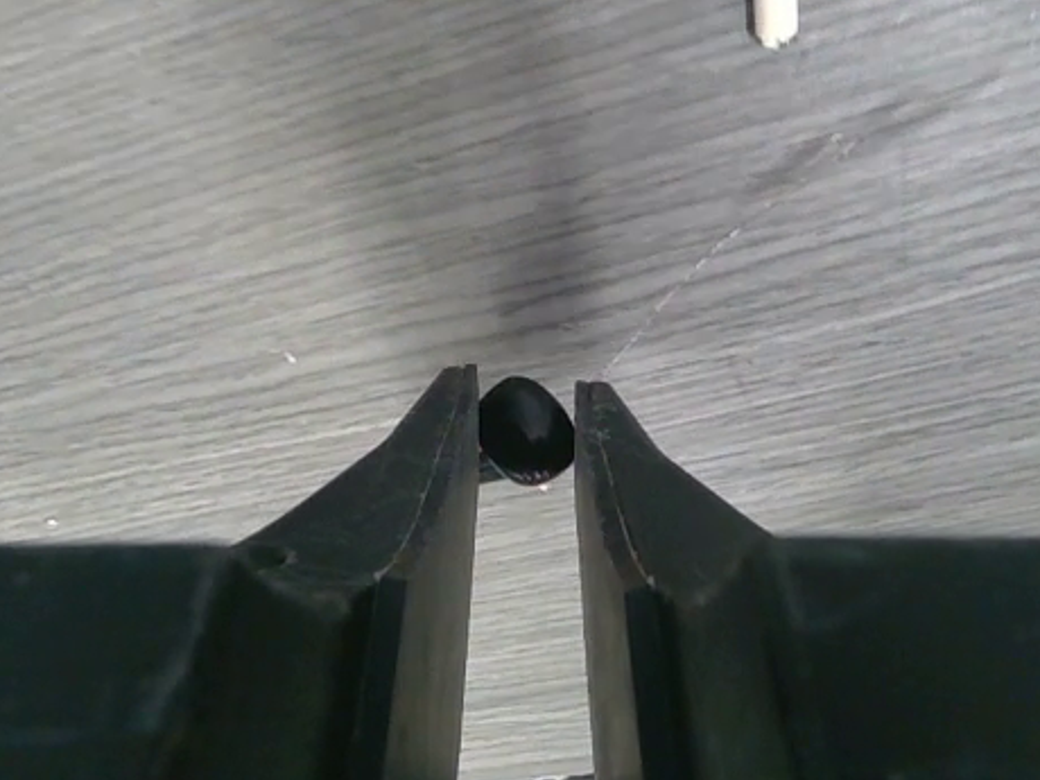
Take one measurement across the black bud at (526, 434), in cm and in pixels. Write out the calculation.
Physical size ≈ 1.9 cm
Endpoints: (526, 378), (526, 484)
Size in the image = 484 - 378 = 106 px
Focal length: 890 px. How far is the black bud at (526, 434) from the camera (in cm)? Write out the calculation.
Depth = focal length × physical size / size in the image = 890 × 1.9 / 106 = 16.0 cm
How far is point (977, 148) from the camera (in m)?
0.139
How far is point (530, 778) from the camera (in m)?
0.222
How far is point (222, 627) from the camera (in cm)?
3.7
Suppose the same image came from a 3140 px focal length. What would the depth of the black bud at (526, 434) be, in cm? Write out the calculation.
Depth = focal length × physical size / size in the image = 3140 × 1.9 / 106 = 56.3 cm
